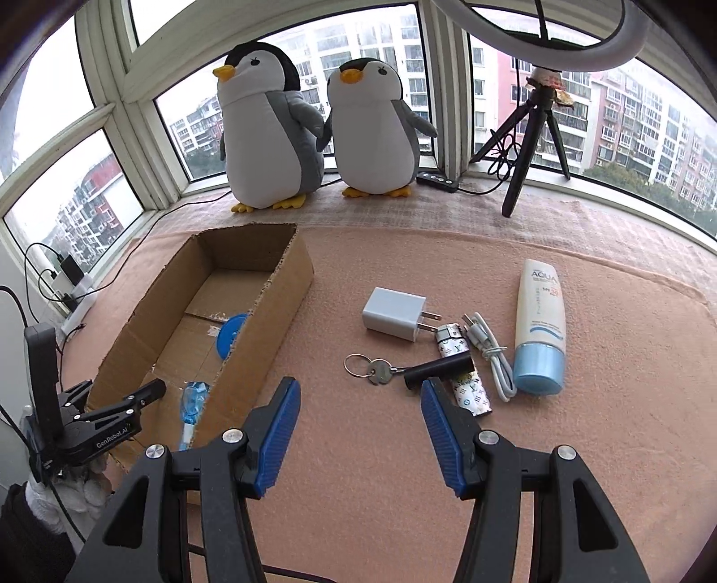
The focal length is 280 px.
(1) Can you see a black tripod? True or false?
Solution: True
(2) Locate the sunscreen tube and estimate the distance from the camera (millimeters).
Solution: (538, 332), 181 mm
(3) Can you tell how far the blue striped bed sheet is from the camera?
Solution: Not visible
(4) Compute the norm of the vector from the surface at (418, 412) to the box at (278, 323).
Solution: Around 136 mm
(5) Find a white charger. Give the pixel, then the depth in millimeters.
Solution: (395, 321), 221 mm
